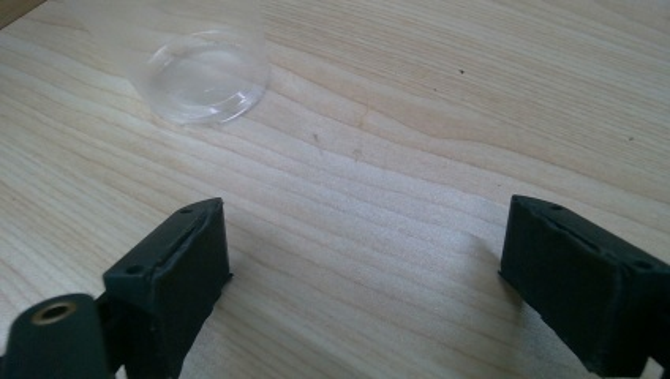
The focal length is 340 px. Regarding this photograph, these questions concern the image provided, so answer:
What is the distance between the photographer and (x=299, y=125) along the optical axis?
0.128 metres

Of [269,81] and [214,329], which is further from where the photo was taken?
[269,81]

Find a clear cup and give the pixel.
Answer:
(201, 78)

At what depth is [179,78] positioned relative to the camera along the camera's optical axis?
138mm

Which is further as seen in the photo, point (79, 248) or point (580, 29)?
point (580, 29)

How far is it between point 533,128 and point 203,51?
0.448 feet

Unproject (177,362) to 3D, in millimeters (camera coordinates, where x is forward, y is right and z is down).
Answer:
(63, -29, 32)

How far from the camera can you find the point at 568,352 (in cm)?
9.1

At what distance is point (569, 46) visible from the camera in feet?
0.486

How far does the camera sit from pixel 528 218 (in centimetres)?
7.8

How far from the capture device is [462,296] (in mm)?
98

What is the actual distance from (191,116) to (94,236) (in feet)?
0.170

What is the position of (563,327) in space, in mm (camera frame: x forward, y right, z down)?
(69, 47, 28)

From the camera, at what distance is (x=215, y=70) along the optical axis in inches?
5.52

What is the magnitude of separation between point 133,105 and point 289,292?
97 millimetres

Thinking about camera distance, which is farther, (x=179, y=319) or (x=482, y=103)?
(x=482, y=103)

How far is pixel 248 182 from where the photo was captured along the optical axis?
0.116 meters

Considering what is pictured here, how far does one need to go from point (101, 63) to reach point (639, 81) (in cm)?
22.2
